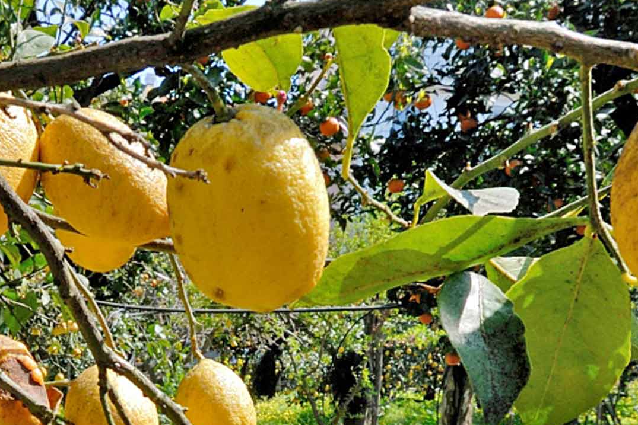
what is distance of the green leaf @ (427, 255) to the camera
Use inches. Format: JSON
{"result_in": 19.5}

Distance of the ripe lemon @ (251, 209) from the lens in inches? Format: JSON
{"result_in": 17.9}

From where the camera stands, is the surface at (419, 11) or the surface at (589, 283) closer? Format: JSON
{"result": "surface at (419, 11)"}

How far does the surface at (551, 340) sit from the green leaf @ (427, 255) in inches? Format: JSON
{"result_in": 2.6}

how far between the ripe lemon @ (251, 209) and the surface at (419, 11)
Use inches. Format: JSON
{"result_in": 4.3}

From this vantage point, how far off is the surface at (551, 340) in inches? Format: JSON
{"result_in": 18.6}

